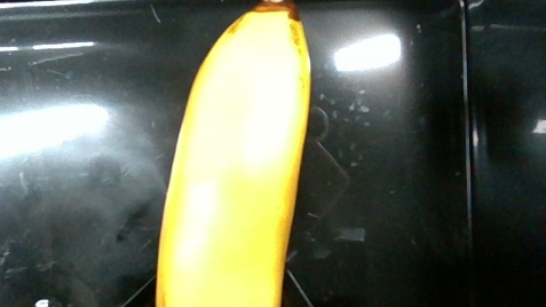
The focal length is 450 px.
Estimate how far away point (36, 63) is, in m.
0.153
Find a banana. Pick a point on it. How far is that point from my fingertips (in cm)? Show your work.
Where the fingertips would meet: at (225, 306), depth ≈ 16.4 cm
Banana: at (232, 186), depth ≈ 11.7 cm
Ahead = object depth − fingertip depth = 11.7 − 16.4 = -4.7 cm
Right of the fingertips ≈ 0.5 cm
Down from the fingertips ≈ -5.0 cm
Straight-line distance = √(ahead² + right² + down²) = √((-4.7)² + 0.5² + (-5.0)²) = 6.9 cm
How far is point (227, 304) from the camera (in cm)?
11.6
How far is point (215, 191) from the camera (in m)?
0.117
